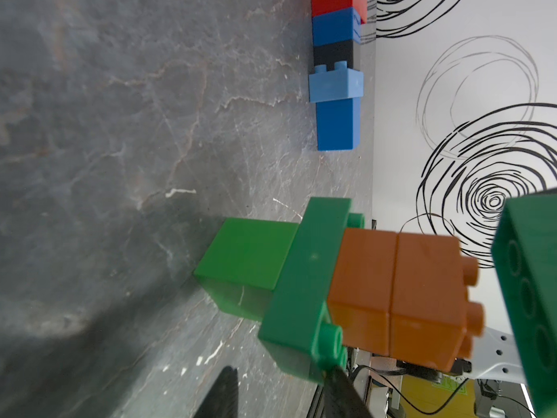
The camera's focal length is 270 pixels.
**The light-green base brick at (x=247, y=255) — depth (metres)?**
0.110 m

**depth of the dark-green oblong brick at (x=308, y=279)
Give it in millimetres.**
93 mm

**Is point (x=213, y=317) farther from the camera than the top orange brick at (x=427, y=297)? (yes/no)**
yes

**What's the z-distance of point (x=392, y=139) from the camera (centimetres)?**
60.2 cm

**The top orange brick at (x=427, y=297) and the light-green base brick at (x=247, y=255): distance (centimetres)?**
6.5 cm

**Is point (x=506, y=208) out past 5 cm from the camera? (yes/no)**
yes

